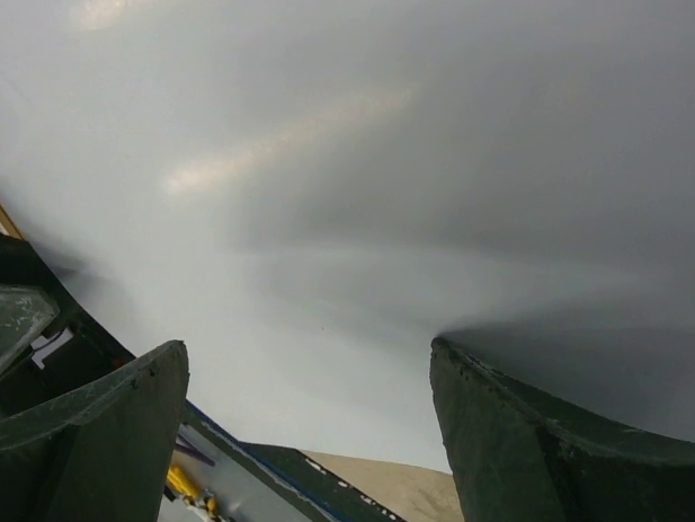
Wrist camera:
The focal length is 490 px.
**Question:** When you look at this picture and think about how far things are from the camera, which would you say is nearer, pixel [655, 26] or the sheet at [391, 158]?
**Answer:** Pixel [655, 26].

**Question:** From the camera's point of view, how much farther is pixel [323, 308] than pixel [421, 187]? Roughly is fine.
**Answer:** About 2 inches.

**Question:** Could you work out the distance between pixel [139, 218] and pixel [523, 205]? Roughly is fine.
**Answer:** About 7 inches.

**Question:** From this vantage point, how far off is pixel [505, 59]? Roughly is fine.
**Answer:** About 4 inches.

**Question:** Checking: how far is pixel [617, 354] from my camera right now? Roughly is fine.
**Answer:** About 4 inches.

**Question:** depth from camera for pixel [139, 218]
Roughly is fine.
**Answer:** About 9 inches.

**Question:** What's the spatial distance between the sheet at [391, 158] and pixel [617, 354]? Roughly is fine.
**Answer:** About 3 inches.

